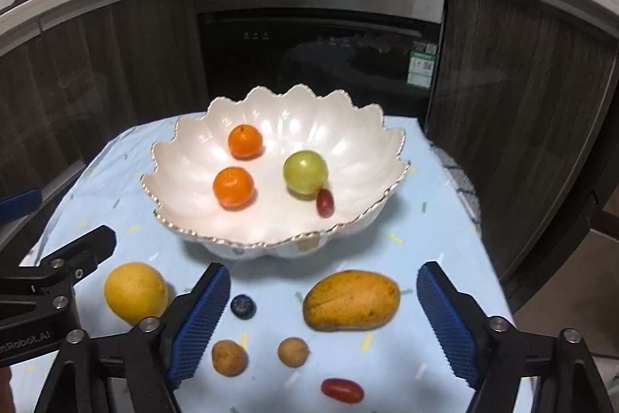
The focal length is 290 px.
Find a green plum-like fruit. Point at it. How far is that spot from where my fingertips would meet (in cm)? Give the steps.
Where the fingertips would meet: pixel (325, 266), depth ≈ 12.9 cm
Green plum-like fruit: pixel (304, 170), depth ≈ 29.6 cm
Forward = object depth - fingertip depth = 29.6 - 12.9 = 16.7 cm
Right of the fingertips ≈ -2.0 cm
Down from the fingertips ≈ -5.4 cm
Distance = √(forward² + right² + down²) = √(16.7² + (-2.0)² + (-5.4)²) = 17.7 cm
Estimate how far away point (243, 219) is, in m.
0.293
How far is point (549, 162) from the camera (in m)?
0.420
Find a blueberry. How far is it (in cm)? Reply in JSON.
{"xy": [242, 304], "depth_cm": 21.7}
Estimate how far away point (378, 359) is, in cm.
18.9
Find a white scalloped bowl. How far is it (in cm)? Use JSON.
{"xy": [361, 153], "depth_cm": 35.3}
